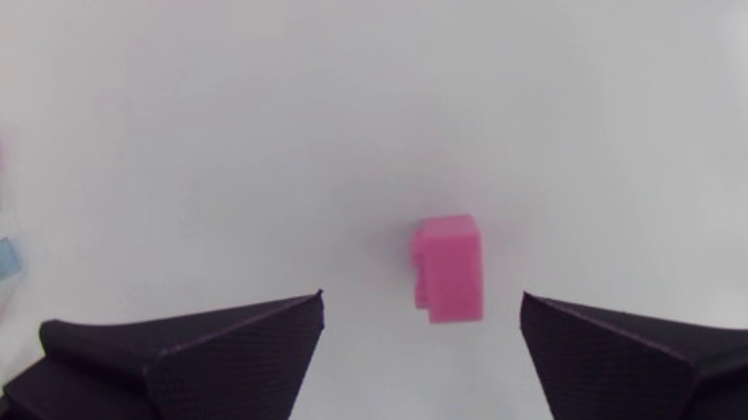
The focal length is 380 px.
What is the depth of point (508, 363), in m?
0.162
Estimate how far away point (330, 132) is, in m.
0.145
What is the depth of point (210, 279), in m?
0.158
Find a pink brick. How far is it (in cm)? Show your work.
Location: (447, 239)
Endpoints: (417, 271), (481, 267)
Span in the image = √((481 − 417)² + (271 − 267)²) = 64 px
True span ≈ 2.1 cm
Distance = focal length × true span ÷ span in the image = 380 × 2.1 ÷ 64 = 12.5 cm
